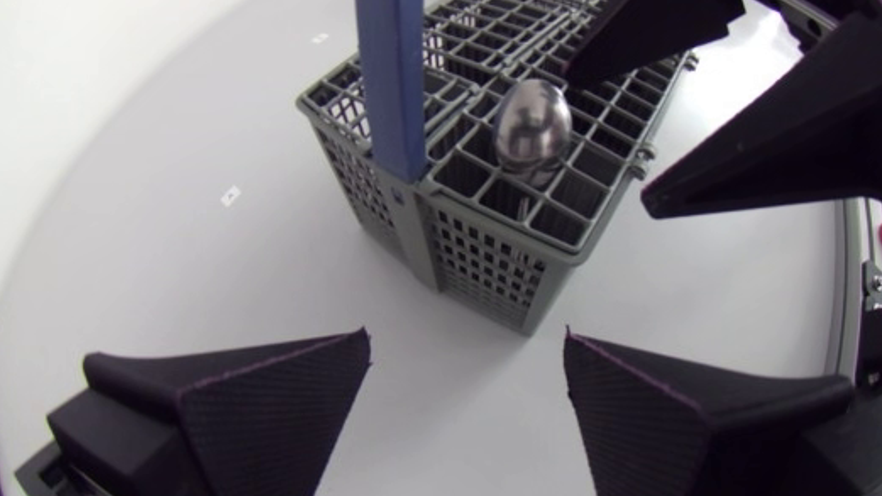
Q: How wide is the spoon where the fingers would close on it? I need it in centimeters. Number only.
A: 2.5
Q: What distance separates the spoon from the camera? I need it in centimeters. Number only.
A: 12.0
